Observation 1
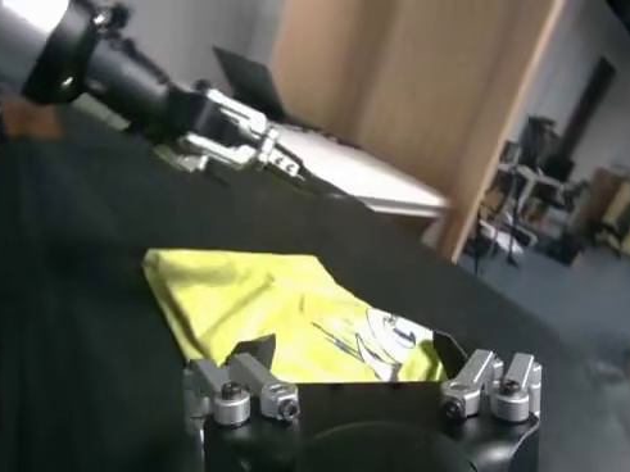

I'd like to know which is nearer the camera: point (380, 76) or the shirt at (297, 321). shirt at (297, 321)
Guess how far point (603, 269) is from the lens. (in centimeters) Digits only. 473
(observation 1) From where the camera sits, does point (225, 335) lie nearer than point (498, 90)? Yes
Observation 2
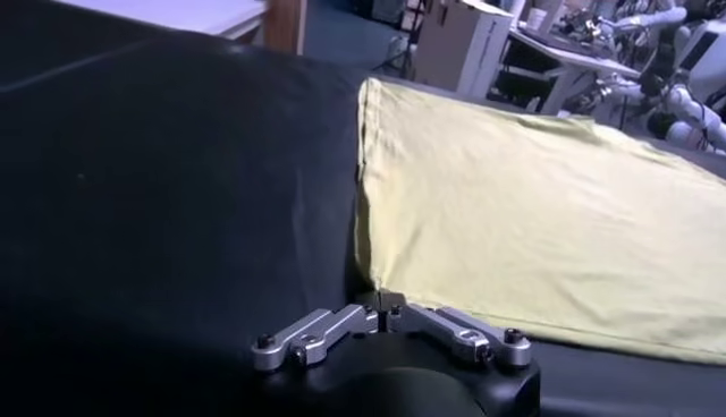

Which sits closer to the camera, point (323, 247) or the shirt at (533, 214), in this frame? point (323, 247)
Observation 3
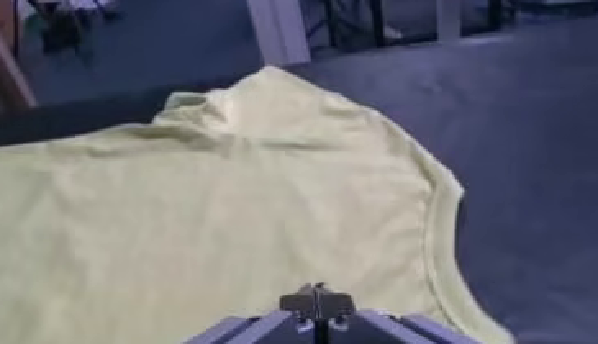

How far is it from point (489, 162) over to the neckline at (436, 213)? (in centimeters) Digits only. 7
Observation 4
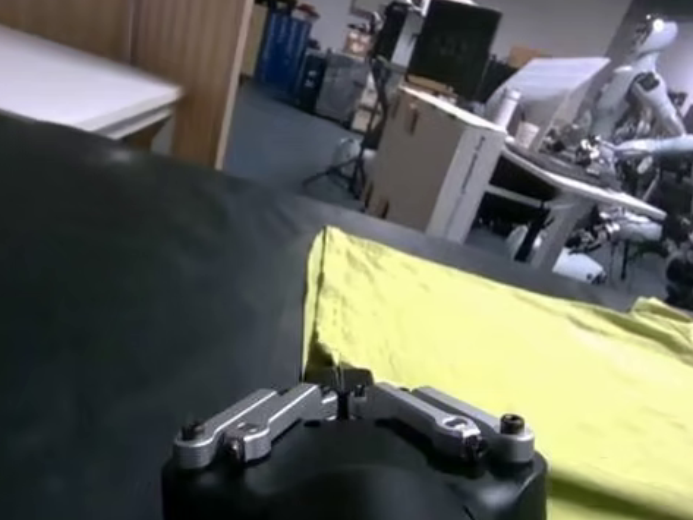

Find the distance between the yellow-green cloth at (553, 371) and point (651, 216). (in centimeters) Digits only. 125
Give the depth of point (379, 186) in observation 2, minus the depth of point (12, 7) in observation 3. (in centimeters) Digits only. -331
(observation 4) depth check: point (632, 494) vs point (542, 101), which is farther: point (542, 101)
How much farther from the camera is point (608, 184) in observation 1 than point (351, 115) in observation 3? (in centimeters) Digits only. 555
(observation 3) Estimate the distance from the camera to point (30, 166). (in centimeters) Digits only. 54
